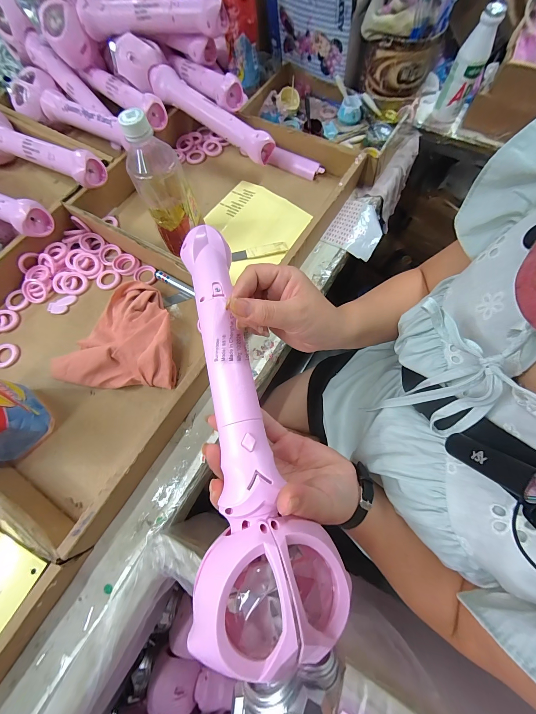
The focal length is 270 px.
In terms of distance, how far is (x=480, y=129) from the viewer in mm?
521

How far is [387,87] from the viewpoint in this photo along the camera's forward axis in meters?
0.519

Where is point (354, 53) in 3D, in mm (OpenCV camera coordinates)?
(164, -575, 509)

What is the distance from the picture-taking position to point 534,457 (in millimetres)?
163

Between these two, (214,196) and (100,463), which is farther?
(214,196)

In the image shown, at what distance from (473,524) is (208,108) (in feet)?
2.210

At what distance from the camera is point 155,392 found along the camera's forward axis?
36.8 centimetres

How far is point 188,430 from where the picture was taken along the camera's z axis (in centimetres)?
35.7

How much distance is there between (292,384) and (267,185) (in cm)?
38.4

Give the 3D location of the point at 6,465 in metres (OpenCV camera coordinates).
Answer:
(-0.322, 0.133, 0.331)

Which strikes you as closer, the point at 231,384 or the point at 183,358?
the point at 231,384

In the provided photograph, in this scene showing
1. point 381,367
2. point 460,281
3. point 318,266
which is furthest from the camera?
point 318,266

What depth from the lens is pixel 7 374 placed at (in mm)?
385

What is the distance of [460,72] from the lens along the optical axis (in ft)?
1.572

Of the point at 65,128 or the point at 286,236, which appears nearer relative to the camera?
the point at 286,236

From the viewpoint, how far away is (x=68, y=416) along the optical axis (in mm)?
361

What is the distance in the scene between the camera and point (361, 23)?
476 mm

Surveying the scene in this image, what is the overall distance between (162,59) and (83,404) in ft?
2.040

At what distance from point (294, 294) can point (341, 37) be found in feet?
1.930

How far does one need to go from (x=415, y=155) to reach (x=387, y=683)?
786mm

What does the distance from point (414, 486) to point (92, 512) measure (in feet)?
1.014

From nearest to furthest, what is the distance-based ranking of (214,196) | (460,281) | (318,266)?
(460,281) < (318,266) < (214,196)

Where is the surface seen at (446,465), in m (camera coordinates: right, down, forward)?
(0.139, 0.085, 0.210)
